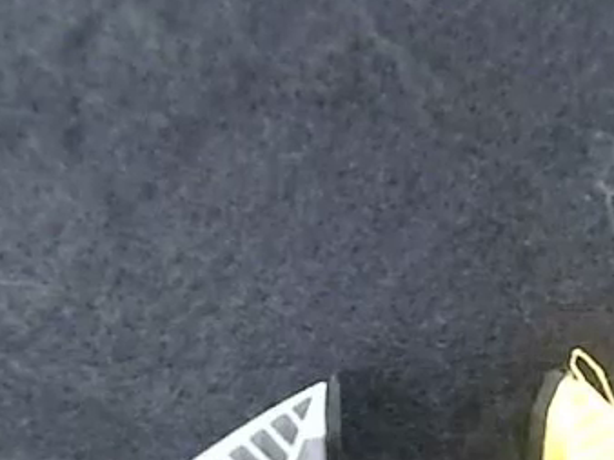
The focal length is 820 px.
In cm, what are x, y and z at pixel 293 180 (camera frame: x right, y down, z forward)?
(-0.2, -0.7, 11.2)

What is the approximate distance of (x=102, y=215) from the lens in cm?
11.6

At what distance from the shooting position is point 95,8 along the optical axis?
0.361 feet

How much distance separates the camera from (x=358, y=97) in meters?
0.11

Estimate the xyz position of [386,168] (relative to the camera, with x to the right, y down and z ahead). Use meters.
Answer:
(0.010, -0.008, 0.109)

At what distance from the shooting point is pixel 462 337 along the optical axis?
0.371 feet

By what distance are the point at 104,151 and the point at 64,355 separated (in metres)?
0.03

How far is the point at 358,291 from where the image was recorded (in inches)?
4.48

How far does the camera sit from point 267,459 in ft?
0.34

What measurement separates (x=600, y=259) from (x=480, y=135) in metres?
0.02

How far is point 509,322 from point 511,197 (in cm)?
1.8

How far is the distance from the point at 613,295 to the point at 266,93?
54 mm

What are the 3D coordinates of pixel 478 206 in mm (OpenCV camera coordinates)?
(23, -3, 109)

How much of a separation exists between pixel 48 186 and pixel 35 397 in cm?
3.2

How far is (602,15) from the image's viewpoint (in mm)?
101

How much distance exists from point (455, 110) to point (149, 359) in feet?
0.18

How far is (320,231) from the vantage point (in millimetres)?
113

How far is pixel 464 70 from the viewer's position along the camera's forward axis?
0.10m
